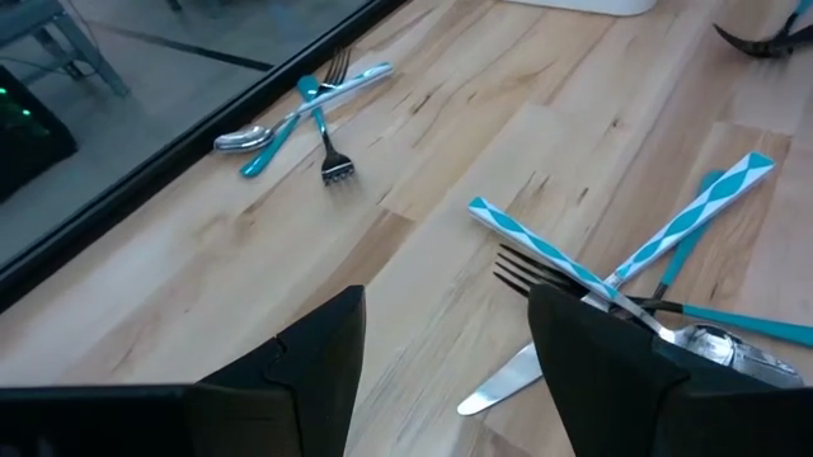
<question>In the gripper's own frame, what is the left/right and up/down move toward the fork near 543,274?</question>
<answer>The sideways and vertical offset from the gripper's axis to the fork near 543,274 is 0.065 metres to the right and 0.047 metres down.</answer>
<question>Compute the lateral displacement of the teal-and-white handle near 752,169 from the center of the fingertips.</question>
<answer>The sideways correction needed to align the end effector with the teal-and-white handle near 752,169 is 0.188 metres to the right.</answer>
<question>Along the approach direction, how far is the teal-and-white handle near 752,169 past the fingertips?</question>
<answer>The gripper's remaining advance to be level with the teal-and-white handle near 752,169 is 0.139 metres.</answer>
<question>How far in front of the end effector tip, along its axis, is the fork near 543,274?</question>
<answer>The gripper's remaining advance to be level with the fork near 543,274 is 0.116 metres.</answer>
